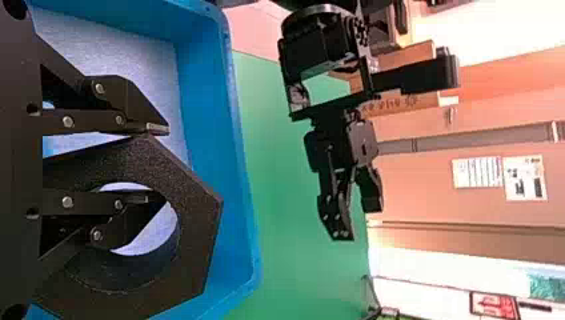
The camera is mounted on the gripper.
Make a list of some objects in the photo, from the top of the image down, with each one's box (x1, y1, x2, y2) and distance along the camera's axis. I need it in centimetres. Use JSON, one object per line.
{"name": "blue plastic bin", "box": [28, 0, 261, 319], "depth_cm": 38.3}
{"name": "cardboard box", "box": [330, 40, 446, 117], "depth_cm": 265.6}

